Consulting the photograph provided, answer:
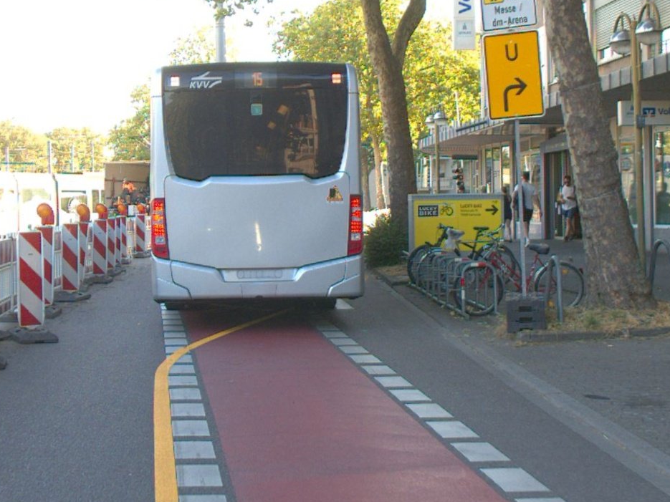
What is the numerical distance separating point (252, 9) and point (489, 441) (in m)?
25.2

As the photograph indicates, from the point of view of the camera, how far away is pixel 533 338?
12506 millimetres

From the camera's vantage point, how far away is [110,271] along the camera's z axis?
22304 millimetres

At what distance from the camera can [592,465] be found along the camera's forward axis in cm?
688

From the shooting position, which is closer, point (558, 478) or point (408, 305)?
point (558, 478)

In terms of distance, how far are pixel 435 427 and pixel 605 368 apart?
3093 mm

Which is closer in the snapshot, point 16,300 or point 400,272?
point 16,300

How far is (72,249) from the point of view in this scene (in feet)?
59.4

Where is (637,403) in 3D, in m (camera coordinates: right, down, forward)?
(2.24, 1.08, 8.92)

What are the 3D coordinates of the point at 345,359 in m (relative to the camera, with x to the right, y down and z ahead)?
(0.09, 1.00, 11.31)

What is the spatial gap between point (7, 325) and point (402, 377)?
20.5 feet

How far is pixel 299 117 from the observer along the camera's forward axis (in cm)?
1307

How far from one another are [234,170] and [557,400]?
5.19 meters

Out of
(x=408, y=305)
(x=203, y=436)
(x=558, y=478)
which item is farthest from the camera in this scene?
(x=408, y=305)

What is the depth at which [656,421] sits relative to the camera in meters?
8.28

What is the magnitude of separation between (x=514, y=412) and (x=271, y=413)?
1.76 meters

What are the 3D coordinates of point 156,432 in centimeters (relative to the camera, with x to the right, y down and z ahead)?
(-118, 115, 765)

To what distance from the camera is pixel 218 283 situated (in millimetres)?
13016

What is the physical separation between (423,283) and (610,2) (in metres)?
13.0

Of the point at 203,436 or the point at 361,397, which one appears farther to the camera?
the point at 361,397

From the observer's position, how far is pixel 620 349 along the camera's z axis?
11.9 meters

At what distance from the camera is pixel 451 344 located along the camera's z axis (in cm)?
1251

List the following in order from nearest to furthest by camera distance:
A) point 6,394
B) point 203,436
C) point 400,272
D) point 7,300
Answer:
point 203,436, point 6,394, point 7,300, point 400,272
